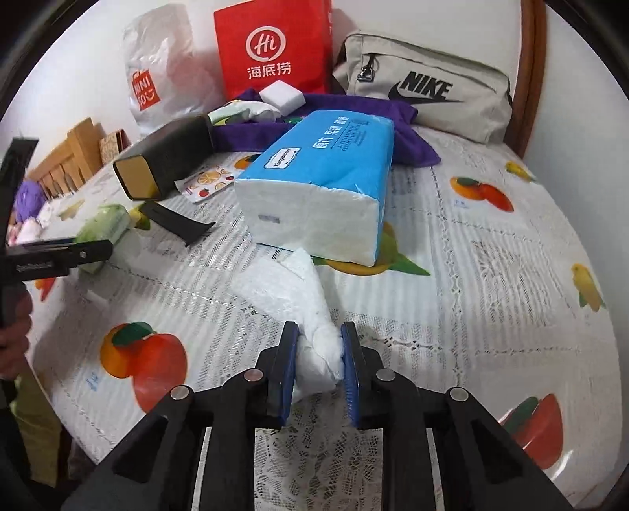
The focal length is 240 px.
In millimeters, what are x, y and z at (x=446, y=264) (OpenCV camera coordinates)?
(90, -2, 156)

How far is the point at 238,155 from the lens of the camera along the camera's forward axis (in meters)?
0.279

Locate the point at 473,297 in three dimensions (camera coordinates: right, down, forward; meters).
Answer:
(0.103, 0.020, 0.137)

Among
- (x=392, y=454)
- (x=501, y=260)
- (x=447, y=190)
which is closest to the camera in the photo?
(x=392, y=454)

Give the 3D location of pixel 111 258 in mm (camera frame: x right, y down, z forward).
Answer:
(-202, -9, 171)

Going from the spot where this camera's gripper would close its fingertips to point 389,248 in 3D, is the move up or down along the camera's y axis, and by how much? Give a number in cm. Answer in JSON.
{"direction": "up", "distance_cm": 5.0}

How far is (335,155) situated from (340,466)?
0.554 feet

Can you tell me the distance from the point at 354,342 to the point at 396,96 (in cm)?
42.9

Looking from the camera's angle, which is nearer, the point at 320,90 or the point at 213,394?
the point at 213,394

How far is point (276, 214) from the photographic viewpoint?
0.475 feet

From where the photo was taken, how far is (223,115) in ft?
0.902

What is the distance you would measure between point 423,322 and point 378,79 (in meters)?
0.421

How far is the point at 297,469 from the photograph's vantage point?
0.082 metres

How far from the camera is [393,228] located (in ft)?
0.590

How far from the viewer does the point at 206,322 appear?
0.437 ft

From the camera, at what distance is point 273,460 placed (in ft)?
0.279

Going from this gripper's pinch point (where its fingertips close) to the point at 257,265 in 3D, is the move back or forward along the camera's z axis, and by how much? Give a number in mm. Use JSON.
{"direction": "forward", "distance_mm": 21}

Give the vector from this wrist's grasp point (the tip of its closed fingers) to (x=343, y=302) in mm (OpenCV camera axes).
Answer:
(13, -16, 11)

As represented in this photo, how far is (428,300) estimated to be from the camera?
13.8cm

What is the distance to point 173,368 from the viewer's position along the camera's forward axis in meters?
0.113

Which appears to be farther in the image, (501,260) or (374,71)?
(374,71)

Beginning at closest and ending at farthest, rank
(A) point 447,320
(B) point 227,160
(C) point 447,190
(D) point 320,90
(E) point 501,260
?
(A) point 447,320 → (E) point 501,260 → (C) point 447,190 → (B) point 227,160 → (D) point 320,90

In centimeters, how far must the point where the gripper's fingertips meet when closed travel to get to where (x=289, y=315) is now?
2.1

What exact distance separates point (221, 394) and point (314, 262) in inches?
4.27

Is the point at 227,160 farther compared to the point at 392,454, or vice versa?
the point at 227,160

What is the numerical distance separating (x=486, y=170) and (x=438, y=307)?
0.258 meters

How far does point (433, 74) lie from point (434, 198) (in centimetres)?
30.1
